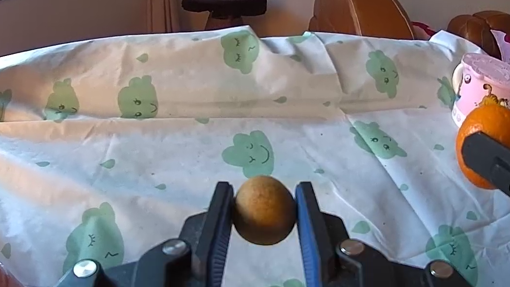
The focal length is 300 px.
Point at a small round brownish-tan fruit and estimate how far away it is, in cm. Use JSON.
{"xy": [263, 218], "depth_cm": 10.2}
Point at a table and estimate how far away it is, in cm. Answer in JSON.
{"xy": [175, 152], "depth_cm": 24.8}
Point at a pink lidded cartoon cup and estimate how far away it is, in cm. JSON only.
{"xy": [490, 89], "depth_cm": 26.4}
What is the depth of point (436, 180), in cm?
23.1
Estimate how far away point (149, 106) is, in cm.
28.9
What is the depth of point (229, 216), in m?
0.104
